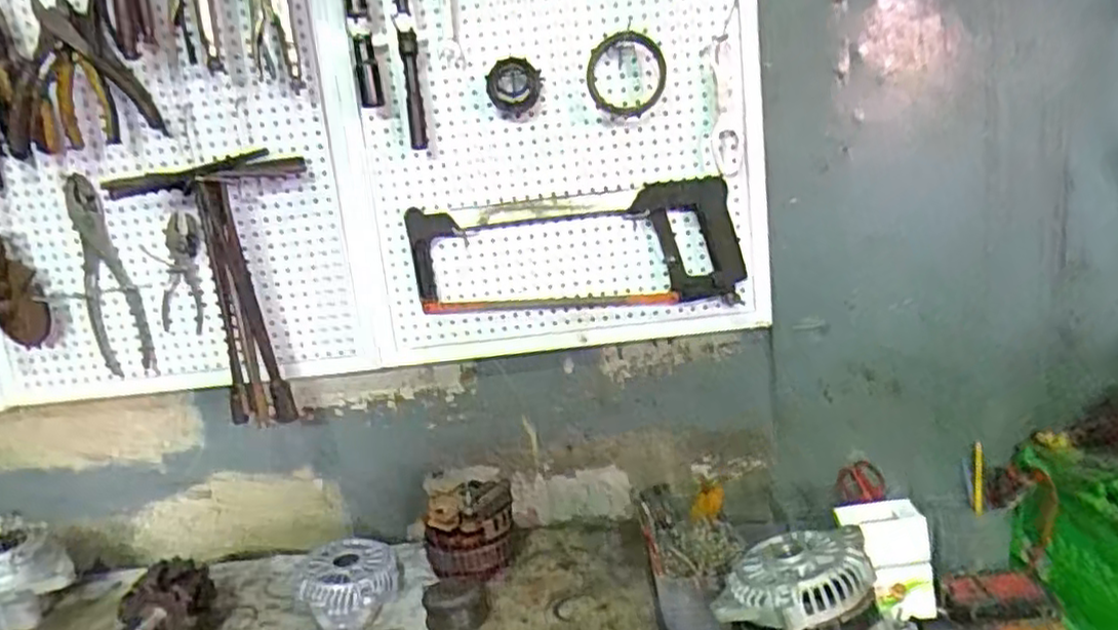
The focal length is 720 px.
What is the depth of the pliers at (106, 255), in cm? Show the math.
Opposite edges: (67, 174), (123, 376)
Real span parallel to the image plane ≈ 26.3 cm
Span in the image = √((123 − 67)² + (376 − 174)²) = 210 px
Depth = focal length × real span ÷ span in the image = 720 × 26.3 ÷ 210 = 90.2 cm
